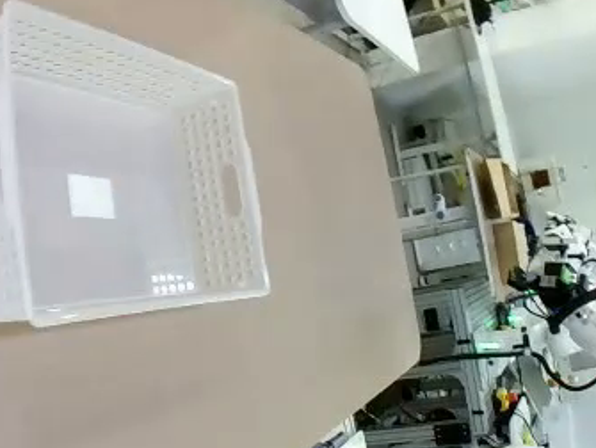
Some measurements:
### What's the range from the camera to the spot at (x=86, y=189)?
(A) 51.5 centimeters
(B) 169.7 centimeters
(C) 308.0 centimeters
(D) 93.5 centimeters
(A)

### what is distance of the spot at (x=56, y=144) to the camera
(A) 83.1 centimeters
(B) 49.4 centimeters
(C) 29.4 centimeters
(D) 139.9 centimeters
(B)

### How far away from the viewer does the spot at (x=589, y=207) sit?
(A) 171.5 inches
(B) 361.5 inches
(A)

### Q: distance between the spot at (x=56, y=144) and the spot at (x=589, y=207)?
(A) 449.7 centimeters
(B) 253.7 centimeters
(A)

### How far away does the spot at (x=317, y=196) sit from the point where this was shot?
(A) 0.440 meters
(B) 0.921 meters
(B)

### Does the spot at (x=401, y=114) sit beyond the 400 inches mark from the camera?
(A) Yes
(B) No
(B)

